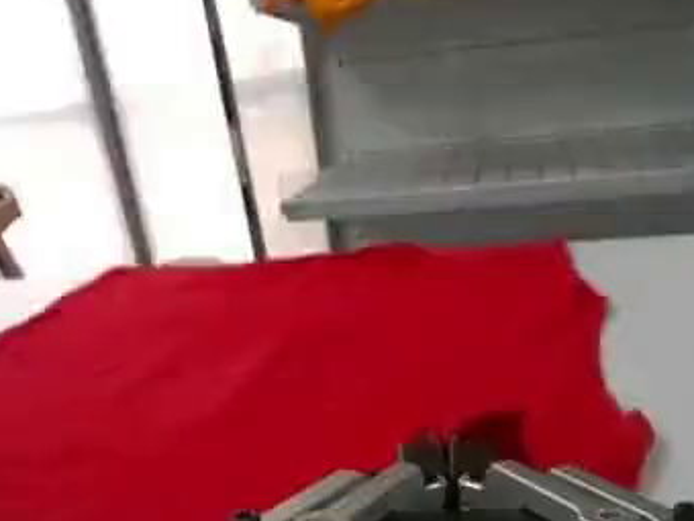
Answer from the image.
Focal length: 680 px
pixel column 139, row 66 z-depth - 194 cm
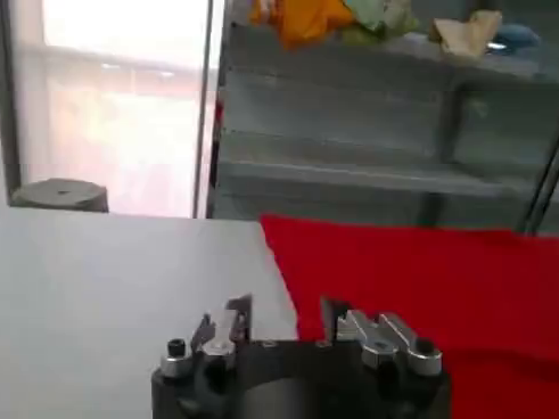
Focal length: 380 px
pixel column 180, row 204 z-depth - 155 cm
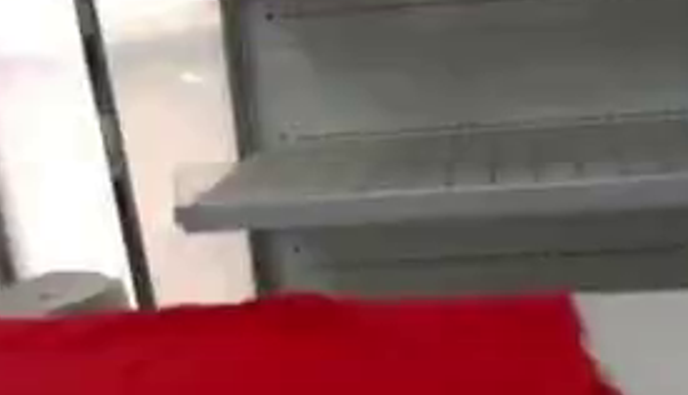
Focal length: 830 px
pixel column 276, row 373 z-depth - 45 cm
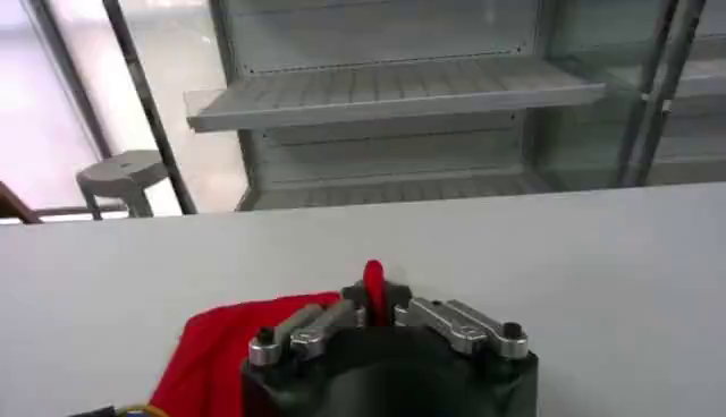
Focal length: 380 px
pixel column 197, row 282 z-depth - 25 cm
